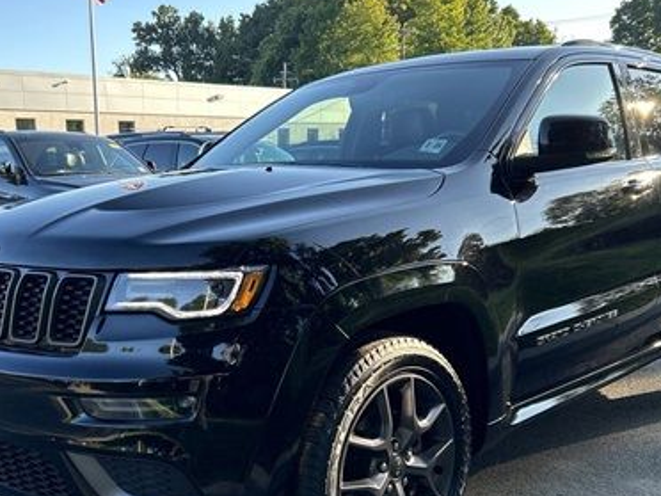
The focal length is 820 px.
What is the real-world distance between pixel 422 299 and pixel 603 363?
1457 millimetres

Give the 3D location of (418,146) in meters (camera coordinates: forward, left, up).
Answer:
(3.40, -0.35, 0.41)

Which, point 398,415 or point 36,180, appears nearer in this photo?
point 398,415

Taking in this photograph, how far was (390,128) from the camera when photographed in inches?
144

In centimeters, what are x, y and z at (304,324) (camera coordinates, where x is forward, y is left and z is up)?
(237, 7, -22)

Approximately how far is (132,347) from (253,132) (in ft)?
7.05

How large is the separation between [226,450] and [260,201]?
85 cm

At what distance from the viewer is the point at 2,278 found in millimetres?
2530

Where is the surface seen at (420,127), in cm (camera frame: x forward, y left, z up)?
(355, -38, 51)

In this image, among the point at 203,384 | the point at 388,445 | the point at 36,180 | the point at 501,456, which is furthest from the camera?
the point at 36,180

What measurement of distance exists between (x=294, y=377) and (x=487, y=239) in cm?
104

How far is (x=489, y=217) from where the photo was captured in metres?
3.06

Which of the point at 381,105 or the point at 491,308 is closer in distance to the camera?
the point at 491,308

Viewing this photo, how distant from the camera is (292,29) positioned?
241ft

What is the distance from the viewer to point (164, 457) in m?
2.22

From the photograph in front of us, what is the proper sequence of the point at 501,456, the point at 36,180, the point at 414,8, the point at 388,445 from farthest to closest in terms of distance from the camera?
the point at 414,8 > the point at 36,180 > the point at 501,456 > the point at 388,445

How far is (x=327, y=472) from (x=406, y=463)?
1.49 feet

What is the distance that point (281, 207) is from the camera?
2.65 meters

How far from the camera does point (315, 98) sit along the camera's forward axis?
4.26m

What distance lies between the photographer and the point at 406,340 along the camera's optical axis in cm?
272

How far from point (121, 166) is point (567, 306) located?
304 inches

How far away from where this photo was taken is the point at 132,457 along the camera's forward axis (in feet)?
7.31

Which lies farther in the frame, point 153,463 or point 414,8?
point 414,8
